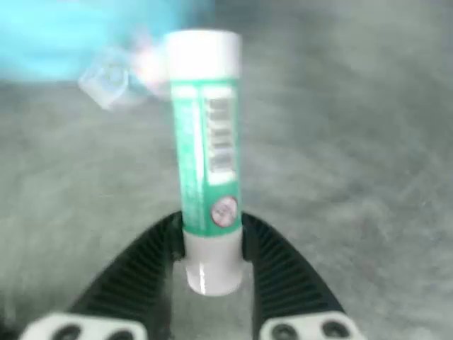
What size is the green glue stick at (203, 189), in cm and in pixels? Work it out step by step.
Real size ≈ 9.2 cm
Opposite edges: (202, 29), (205, 294)
Size in the image = √((205 - 202)² + (294 - 29)²) = 265 px
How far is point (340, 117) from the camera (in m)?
0.180
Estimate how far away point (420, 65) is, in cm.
16.9
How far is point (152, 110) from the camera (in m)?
0.177
